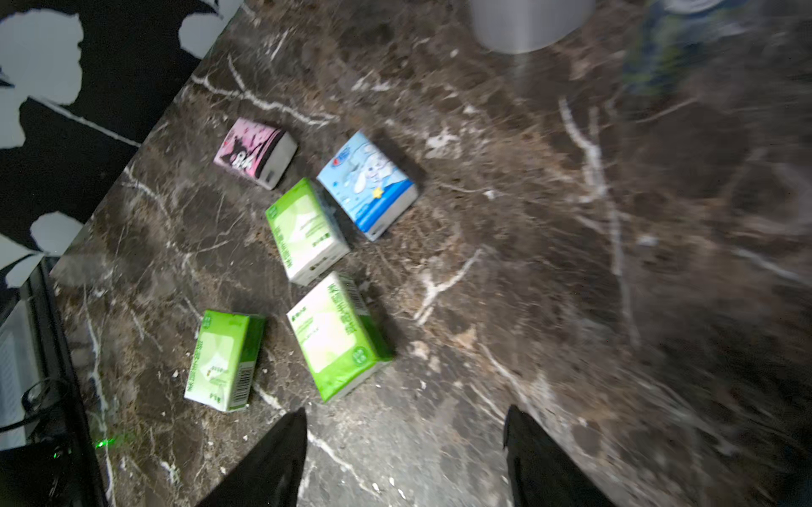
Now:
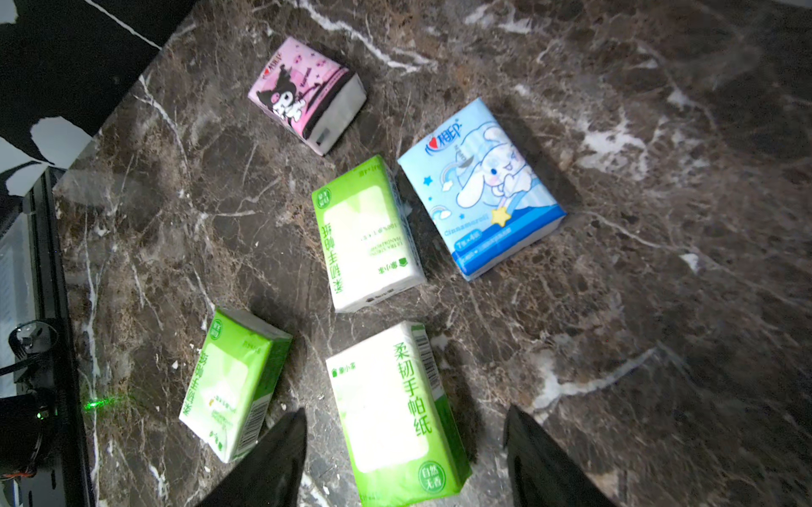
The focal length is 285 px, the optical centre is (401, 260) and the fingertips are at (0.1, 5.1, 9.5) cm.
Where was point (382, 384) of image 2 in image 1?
[323, 312]
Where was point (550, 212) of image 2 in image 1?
[404, 183]
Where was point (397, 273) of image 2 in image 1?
[324, 243]
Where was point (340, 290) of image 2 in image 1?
[290, 265]
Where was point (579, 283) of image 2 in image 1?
[437, 224]
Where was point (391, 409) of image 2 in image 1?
[330, 326]
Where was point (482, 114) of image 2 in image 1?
[361, 139]
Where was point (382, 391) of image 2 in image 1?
[324, 315]
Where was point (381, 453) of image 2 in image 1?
[327, 356]
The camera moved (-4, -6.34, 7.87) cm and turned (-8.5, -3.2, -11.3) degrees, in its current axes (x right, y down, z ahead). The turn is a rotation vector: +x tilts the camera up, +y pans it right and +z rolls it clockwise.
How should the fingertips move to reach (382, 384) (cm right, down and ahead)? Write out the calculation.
Match in image 1: (323, 312)
Lens distortion: small
With the camera's turn undone = (323, 312) rotated by (8.5, 3.2, 11.3) degrees = (336, 255)
Shift in y = 255 - 384 = -129 px
Pixels from centre = 255 - 260 = -5 px
Depth = (focal length * move down - pixels from centre * move ahead) / shift = (285 * (-6.34) - (-5) * 7.87) / (-129) = (-1806.9 - (-39.35)) / (-129) = -1767.55 / (-129) = 13.7 cm
Right of the camera: about -0.9 cm
Down from the camera: about 5.6 cm
From the fingertips = (right, down, depth) - fingertips = (-0.9, 5.6, 13.7) - (0.1, 5.1, 9.5) = (-1.0, 0.5, 4.2) cm
If I closed now, would that point be between the fingertips? no
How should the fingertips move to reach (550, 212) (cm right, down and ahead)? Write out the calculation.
Match in image 1: (404, 183)
Lens distortion: small
With the camera's turn undone = (404, 183) rotated by (8.5, 3.2, 11.3) degrees = (441, 139)
Shift in x = 441 - 550 = -109 px
Pixels from centre = 441 - 401 = 40 px
Depth = (focal length * move right - pixels from centre * move ahead) / shift = (285 * (-4) - 40 * 7.87) / (-109) = (-1140 - 314.8) / (-109) = -1454.8 / (-109) = 13.3 cm
Right of the camera: about 6.9 cm
Down from the camera: about -2.1 cm
From the fingertips = (right, down, depth) - fingertips = (6.9, -2.1, 13.3) - (0.1, 5.1, 9.5) = (6.8, -7.2, 3.8) cm
If I closed now, would that point be between the fingertips? no
